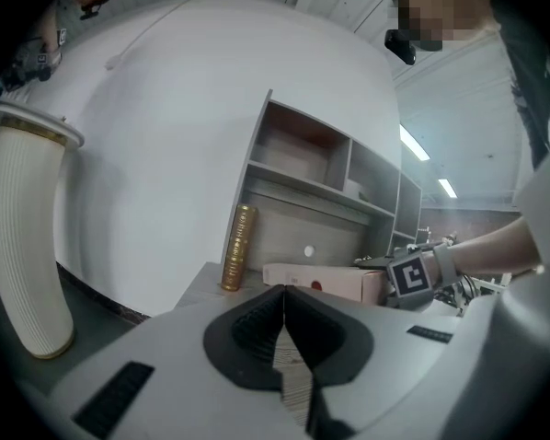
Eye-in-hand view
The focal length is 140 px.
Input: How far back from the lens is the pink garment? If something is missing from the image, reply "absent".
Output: absent
